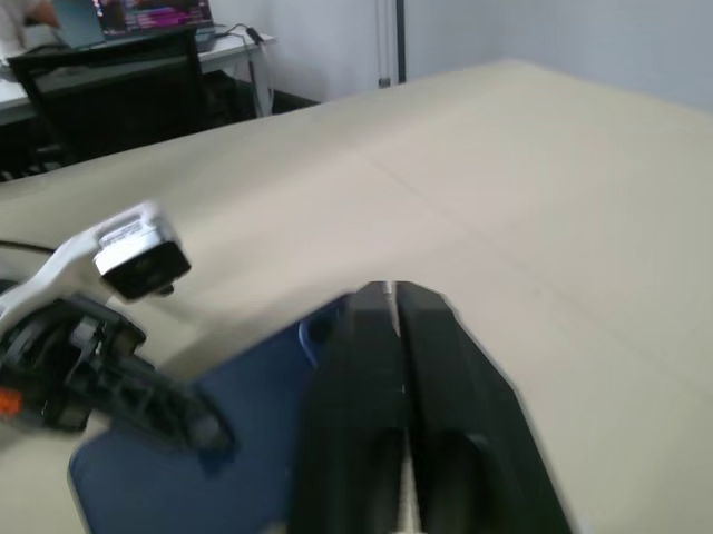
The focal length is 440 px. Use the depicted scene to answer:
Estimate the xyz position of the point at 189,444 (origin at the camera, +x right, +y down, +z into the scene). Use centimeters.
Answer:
(-6.7, 7.4, 18.2)

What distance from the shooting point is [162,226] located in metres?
0.22

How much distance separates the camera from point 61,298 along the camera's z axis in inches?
7.56

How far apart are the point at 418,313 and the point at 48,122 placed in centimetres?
107.9

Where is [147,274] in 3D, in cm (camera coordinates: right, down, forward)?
(-9.9, 0.4, 21.3)

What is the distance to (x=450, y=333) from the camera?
0.07 meters

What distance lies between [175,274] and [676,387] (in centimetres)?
26.0

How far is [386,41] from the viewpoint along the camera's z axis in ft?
3.81

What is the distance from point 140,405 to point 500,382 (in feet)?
0.54

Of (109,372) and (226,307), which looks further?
(226,307)

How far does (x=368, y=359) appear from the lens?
0.222 feet

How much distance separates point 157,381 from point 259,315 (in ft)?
0.37

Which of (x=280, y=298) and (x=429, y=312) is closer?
(x=429, y=312)

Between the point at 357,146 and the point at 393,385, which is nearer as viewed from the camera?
the point at 393,385

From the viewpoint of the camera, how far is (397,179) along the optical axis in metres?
0.44

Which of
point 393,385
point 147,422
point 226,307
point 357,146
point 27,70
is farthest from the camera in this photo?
point 27,70

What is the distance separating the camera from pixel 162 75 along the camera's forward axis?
3.092 feet

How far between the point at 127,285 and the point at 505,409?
19.6cm

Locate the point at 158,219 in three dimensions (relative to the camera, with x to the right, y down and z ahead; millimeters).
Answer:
(-97, -24, 222)

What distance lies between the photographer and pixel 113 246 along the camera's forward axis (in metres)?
0.21

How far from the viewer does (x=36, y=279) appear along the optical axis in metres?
0.19

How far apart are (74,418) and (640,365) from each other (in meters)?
0.27

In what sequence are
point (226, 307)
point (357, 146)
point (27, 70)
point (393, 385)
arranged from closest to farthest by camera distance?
1. point (393, 385)
2. point (226, 307)
3. point (357, 146)
4. point (27, 70)
